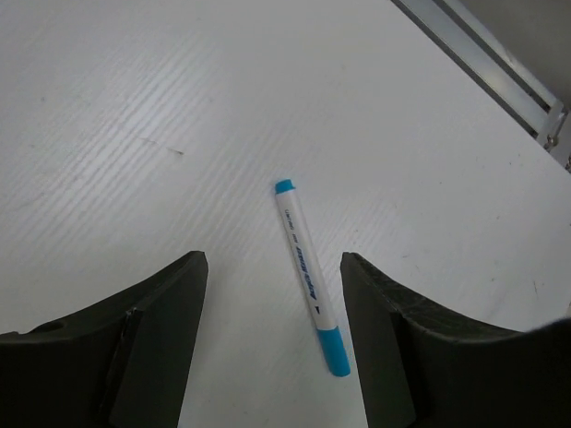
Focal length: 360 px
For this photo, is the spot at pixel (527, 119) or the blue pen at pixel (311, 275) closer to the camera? The closer one is the blue pen at pixel (311, 275).
